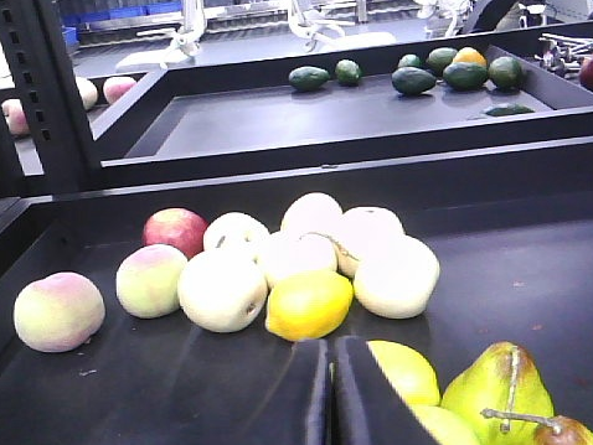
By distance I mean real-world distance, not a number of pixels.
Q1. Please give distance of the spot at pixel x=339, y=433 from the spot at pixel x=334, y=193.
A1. 28.6 inches.

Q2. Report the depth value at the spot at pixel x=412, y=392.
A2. 17.2 inches.

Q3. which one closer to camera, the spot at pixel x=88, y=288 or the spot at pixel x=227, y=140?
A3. The spot at pixel x=88, y=288.

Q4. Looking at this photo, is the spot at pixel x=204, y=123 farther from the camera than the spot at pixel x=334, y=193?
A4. Yes.

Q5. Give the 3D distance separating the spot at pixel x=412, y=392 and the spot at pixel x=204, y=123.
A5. 39.6 inches.

